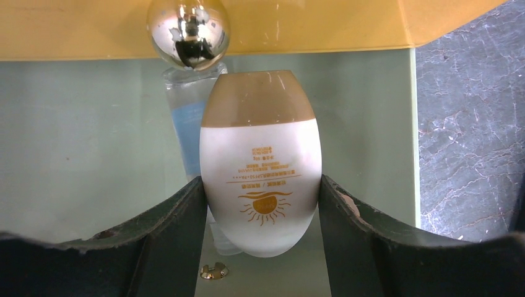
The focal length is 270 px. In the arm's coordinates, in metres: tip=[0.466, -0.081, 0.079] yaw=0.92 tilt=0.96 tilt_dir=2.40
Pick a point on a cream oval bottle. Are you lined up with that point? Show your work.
Cream oval bottle: at (259, 132)
Going straight down, the gripper lands at: (263, 182)
Offset right in the image ~ -0.005 m
Offset up in the image ~ 0.024 m
Image right, in the arm's axes = (cos(yaw), sin(yaw)) = (cos(0.92), sin(0.92)) = (0.606, 0.796)
Image up, in the arm's axes = (-sin(yaw), cos(yaw)) = (-0.796, 0.606)
Move = offset right * image right + offset up * image up = -0.005 * (0.606, 0.796) + 0.024 * (-0.796, 0.606) = (-0.022, 0.011) m
Target = tip + move = (0.466, -0.081) + (-0.022, 0.011) = (0.444, -0.070) m
Length of the move = sqrt((-0.022)**2 + 0.011**2) = 0.025 m
Lined up (within 0.02 m)? 0.025 >= 0.02, so no
